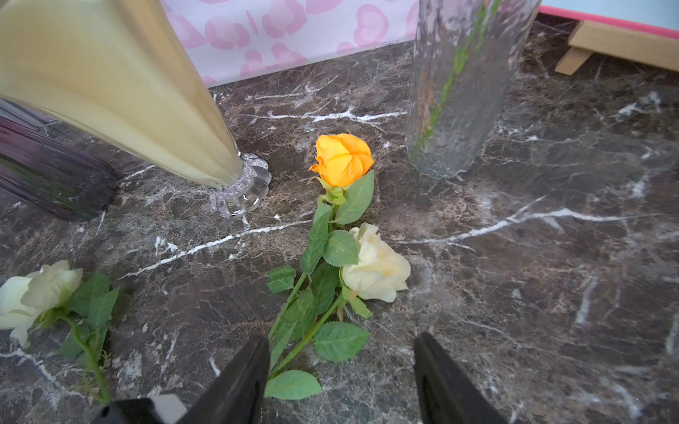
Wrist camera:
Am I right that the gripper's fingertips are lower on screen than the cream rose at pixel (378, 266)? Yes
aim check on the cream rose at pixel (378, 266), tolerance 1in No
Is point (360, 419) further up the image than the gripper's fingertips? No
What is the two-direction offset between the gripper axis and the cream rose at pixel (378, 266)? 1.4in to the right and 1.7in down
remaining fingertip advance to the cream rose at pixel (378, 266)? Roughly 4.1in
